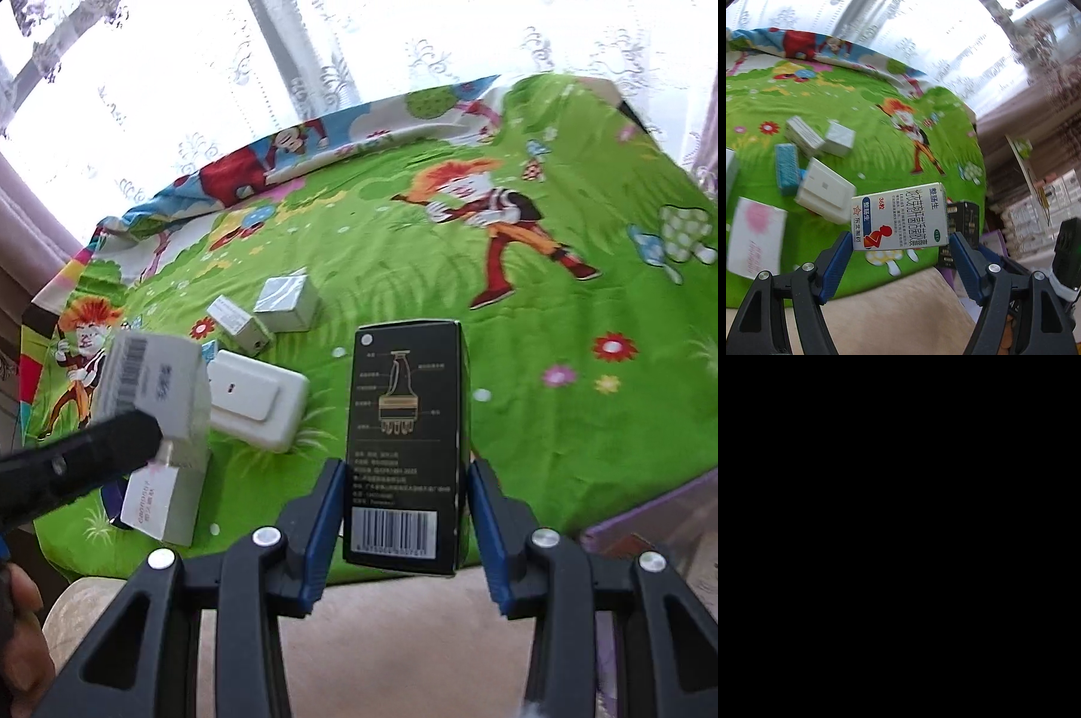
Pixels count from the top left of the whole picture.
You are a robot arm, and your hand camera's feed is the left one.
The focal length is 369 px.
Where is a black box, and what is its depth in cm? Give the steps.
Pixel: (406, 442)
Edges: (346, 441), (469, 450)
Span in pixels = √((469 − 346)² + (450 − 441)²) = 123 px
Real span ≈ 4.0 cm
Depth = focal length × real span ÷ span in pixels = 369 × 4.0 ÷ 123 = 12.0 cm
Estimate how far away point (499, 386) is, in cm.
25.0
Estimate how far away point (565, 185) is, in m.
0.320
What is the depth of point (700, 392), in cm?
20.3
